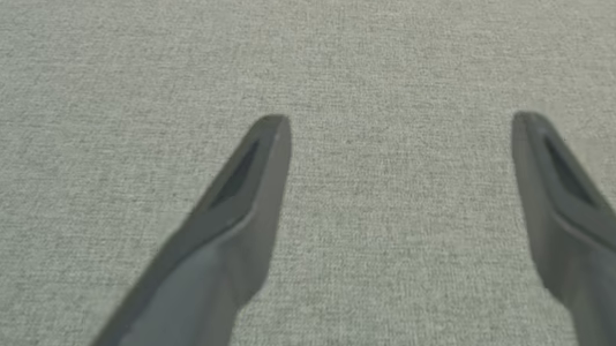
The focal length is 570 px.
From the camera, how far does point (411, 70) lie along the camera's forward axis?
0.264 meters

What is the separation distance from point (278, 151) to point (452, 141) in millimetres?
151

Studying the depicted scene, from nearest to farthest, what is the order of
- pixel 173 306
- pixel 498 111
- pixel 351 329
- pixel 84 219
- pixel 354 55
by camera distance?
pixel 173 306 < pixel 351 329 < pixel 84 219 < pixel 498 111 < pixel 354 55

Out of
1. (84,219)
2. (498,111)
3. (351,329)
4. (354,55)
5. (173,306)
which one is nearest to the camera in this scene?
(173,306)

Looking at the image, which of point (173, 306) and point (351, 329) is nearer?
point (173, 306)

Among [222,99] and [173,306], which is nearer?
[173,306]

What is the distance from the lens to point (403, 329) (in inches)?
7.22

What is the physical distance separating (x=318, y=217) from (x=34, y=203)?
0.333 feet

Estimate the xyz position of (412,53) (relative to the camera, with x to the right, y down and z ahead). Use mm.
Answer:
(52, -59, 273)

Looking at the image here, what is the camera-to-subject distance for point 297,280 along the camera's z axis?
19.4 cm

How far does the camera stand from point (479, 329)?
0.183 meters

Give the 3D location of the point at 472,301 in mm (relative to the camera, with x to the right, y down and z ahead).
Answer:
(54, 42, 189)

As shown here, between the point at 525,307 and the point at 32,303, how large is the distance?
156 mm

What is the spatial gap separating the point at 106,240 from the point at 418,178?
0.373 ft

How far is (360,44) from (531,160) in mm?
199

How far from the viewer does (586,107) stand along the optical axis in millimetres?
247

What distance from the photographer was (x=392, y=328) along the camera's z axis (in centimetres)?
18.4

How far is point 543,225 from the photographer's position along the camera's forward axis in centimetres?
8.2

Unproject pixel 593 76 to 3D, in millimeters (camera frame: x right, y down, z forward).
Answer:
(141, -47, 262)

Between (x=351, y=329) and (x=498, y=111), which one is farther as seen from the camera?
(x=498, y=111)

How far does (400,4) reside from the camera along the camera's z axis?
30.6 cm

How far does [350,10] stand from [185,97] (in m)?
0.105

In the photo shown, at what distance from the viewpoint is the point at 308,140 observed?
9.22 inches
